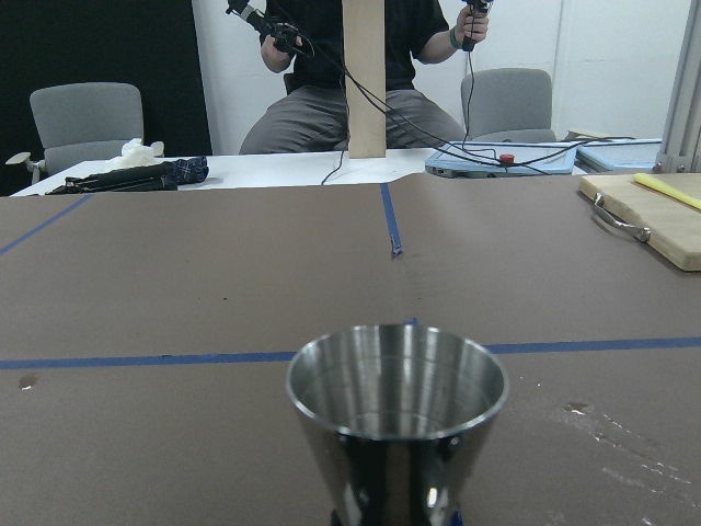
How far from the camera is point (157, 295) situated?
0.424 m

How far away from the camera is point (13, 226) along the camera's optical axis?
60.3 cm

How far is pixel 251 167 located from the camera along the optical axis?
1.254 meters

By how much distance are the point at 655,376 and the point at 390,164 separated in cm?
97.0

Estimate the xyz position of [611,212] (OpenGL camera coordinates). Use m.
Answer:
(0.279, 0.058, -0.546)

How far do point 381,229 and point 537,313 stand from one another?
0.210m

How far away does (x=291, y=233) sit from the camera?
540mm

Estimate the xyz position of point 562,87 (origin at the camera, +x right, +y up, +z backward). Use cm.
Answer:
(102.8, 87.0, -247.7)

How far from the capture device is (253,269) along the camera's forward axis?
18.24 inches

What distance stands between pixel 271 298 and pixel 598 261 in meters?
0.285

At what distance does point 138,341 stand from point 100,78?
227.4cm

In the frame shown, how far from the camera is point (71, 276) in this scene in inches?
18.30

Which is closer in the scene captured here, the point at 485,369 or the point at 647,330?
the point at 485,369

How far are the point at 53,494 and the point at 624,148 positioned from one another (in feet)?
4.021

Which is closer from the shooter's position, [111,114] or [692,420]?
[692,420]

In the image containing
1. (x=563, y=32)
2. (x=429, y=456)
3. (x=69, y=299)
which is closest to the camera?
(x=429, y=456)

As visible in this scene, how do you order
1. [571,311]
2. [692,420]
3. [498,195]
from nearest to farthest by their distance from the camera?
[692,420] < [571,311] < [498,195]

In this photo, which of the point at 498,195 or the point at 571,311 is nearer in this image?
the point at 571,311

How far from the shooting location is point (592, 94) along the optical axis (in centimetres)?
249.5

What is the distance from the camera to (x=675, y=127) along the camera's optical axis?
638 millimetres

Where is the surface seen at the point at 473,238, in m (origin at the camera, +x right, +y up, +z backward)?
(0.121, 0.027, -0.505)

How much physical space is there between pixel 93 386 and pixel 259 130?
1230mm

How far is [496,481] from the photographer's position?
23.8 cm
